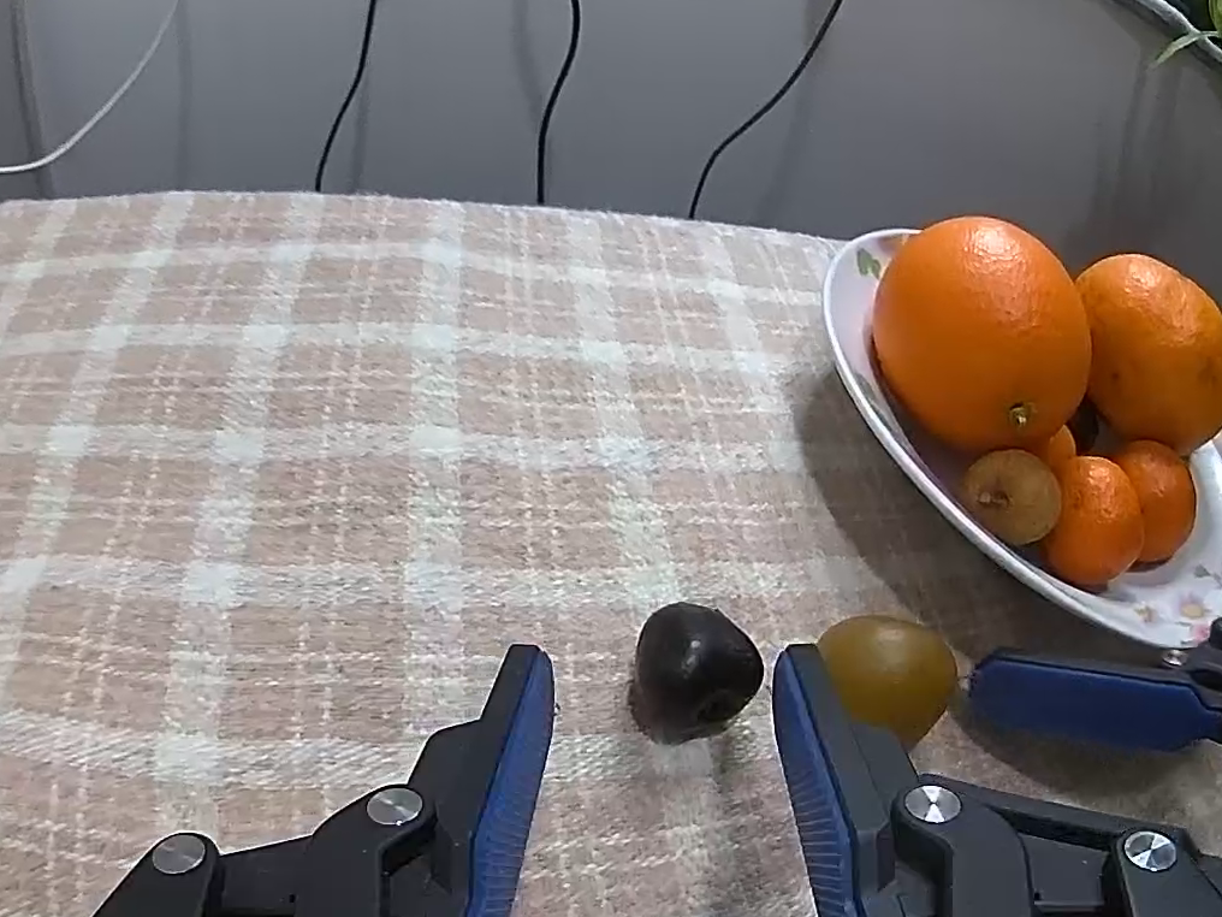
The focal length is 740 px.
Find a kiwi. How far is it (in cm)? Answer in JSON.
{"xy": [1009, 492], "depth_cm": 17.5}
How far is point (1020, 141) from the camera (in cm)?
47.7
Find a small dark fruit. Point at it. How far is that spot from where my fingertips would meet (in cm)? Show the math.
Where the fingertips would meet: at (664, 669), depth ~ 13.1 cm
Small dark fruit: at (694, 666), depth ~ 13.4 cm
Forward = object depth - fingertip depth = 13.4 - 13.1 = 0.3 cm
Right of the fingertips ~ 0.6 cm
Down from the fingertips ~ 0.0 cm
Straight-line distance = sqrt(forward**2 + right**2 + down**2) = sqrt(0.3**2 + 0.6**2 + 0.0**2) = 0.7 cm
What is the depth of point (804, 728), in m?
0.098
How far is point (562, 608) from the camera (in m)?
0.154
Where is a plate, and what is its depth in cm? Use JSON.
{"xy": [1162, 607], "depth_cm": 17.9}
